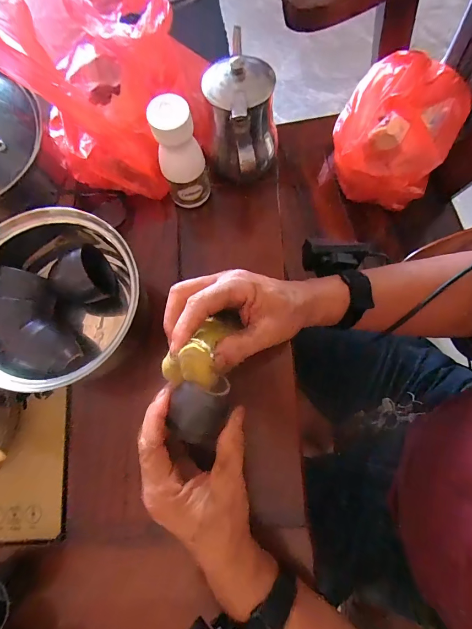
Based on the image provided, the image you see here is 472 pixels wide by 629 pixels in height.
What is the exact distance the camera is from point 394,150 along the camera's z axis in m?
0.583

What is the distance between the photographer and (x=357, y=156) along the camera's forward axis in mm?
624

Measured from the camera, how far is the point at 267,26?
131.3cm

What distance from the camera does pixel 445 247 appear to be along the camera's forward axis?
17.10 inches

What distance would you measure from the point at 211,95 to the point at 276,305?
0.708ft

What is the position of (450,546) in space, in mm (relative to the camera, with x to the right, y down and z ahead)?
(222, 242, 298)

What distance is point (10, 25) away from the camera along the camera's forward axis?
33.3cm

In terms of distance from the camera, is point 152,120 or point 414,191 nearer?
point 152,120

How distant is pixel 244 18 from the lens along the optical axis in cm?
132.6

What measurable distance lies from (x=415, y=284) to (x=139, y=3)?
438 mm

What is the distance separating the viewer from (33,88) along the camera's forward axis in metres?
0.328

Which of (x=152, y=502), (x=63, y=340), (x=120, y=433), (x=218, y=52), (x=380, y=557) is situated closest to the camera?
(x=152, y=502)

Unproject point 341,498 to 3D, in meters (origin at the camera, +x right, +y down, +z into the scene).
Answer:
(0.159, 0.279, 0.447)

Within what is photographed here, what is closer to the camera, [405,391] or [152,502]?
[152,502]

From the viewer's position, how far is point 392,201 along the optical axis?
26.74 inches

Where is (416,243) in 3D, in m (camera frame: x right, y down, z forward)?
(0.412, -0.154, 0.727)

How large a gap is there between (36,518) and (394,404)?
1.599 ft

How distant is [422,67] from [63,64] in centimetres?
57.3

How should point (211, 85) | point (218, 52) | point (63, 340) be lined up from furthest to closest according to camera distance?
1. point (218, 52)
2. point (211, 85)
3. point (63, 340)

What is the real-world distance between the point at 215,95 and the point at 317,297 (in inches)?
8.63

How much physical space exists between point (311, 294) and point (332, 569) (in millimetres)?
417

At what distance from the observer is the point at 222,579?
9.43 inches

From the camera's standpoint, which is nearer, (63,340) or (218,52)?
(63,340)
